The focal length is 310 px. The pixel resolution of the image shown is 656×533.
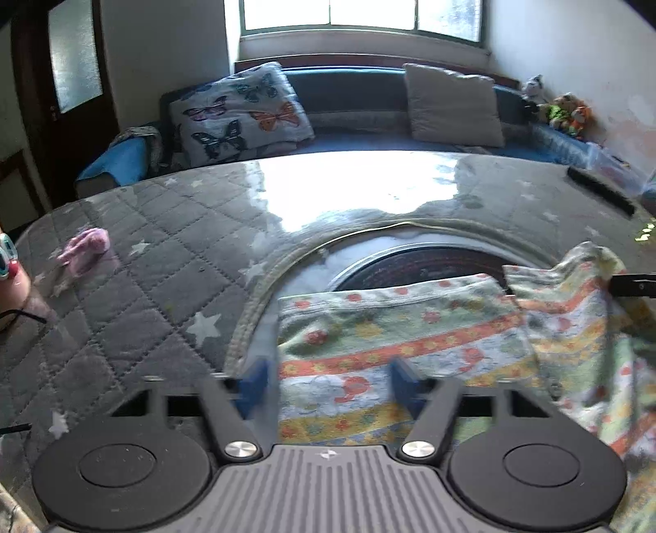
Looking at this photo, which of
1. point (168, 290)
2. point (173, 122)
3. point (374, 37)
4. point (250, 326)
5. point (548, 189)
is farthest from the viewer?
point (374, 37)

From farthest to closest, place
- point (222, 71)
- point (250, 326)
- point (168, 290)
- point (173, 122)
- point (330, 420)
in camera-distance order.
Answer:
point (222, 71) > point (173, 122) > point (168, 290) > point (250, 326) > point (330, 420)

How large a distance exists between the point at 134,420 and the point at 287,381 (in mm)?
102

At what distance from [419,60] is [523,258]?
216.9 cm

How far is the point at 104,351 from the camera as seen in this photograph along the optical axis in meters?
0.167

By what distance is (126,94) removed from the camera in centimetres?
122.8

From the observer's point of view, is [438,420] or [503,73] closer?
[438,420]

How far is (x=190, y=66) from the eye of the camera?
123.6cm

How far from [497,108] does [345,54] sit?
1.007 metres

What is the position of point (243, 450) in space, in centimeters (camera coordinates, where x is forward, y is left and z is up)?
(6.0, 2.0, -3.7)

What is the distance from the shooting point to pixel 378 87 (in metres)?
1.383

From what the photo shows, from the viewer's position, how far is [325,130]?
4.812 feet

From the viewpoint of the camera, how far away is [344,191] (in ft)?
1.026

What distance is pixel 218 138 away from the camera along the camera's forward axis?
1150 millimetres

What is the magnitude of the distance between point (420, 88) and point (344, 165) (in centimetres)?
143.3

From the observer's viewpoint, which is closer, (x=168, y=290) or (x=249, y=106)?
(x=168, y=290)

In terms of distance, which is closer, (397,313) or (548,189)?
(397,313)

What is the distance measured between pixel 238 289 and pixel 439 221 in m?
0.190

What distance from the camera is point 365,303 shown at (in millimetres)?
198

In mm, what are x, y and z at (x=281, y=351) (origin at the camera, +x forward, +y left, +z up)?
(175, 29, -37)

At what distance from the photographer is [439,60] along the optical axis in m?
1.844

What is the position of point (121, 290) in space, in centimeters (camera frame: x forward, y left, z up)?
(21.1, 17.5, -0.1)

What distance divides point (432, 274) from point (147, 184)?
1.285 feet
